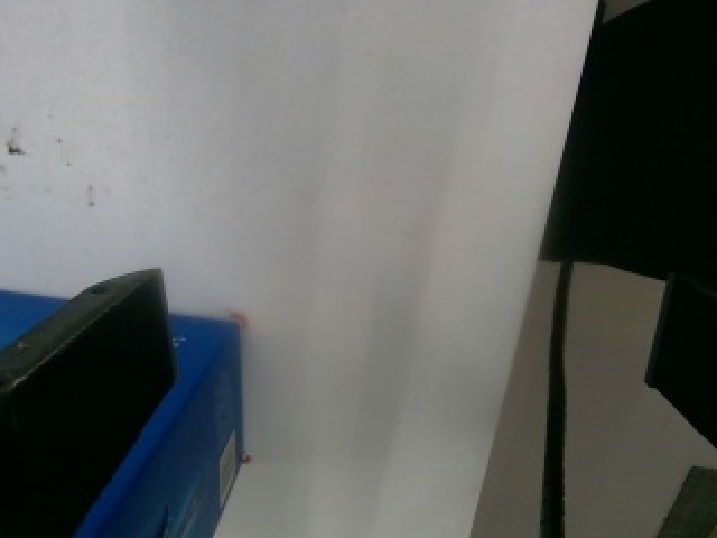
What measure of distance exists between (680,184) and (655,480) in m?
1.015

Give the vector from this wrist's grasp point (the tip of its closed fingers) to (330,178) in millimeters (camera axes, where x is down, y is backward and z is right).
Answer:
(-50, -114, -23)

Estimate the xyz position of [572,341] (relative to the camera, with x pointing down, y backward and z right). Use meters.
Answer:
(0.143, -0.949, 0.420)

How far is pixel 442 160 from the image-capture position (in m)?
0.220

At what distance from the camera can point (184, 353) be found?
0.227m

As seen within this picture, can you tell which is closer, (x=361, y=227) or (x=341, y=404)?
(x=361, y=227)

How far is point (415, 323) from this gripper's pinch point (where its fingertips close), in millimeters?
141

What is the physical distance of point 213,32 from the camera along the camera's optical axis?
0.684 ft

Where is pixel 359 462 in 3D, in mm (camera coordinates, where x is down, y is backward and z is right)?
(115, -289, 1)

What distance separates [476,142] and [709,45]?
201 millimetres

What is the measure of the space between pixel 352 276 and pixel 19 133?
0.174 m

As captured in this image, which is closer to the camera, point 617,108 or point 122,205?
point 122,205

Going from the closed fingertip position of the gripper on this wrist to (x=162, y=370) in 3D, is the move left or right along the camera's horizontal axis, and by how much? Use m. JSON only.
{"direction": "left", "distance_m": 0.049}

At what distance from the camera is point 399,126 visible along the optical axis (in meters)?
0.217

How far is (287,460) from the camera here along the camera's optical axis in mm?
293

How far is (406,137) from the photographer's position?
0.716 feet

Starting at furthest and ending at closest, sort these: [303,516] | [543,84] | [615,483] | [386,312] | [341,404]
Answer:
[615,483], [303,516], [341,404], [386,312], [543,84]

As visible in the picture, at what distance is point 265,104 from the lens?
0.218m

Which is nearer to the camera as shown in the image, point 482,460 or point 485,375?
point 485,375

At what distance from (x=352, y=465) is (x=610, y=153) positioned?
26.1cm

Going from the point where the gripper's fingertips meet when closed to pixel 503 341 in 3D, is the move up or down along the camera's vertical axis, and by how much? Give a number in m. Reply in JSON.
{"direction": "down", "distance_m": 0.030}

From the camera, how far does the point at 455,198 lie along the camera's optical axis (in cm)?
22.6

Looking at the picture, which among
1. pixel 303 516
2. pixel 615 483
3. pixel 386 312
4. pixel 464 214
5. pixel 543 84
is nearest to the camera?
pixel 543 84

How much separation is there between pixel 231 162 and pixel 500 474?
107.1cm

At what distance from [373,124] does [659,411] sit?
106.1 centimetres

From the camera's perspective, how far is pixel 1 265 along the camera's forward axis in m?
0.259

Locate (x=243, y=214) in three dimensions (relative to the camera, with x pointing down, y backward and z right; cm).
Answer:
(-2.7, -23.8, -5.6)
